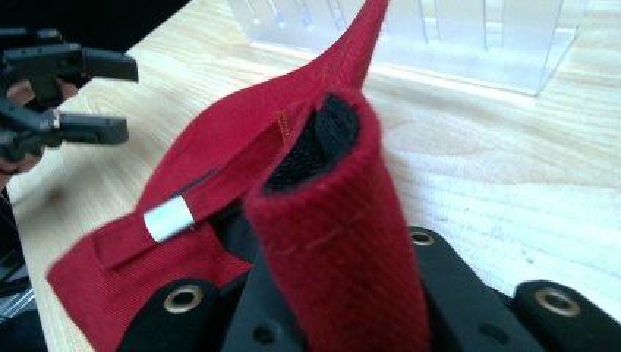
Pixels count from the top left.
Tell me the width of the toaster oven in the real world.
No toaster oven in view, so I can't say.
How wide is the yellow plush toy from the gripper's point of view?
I don't see any yellow plush toy in this image.
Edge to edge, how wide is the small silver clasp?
Something like 2.7 centimetres.
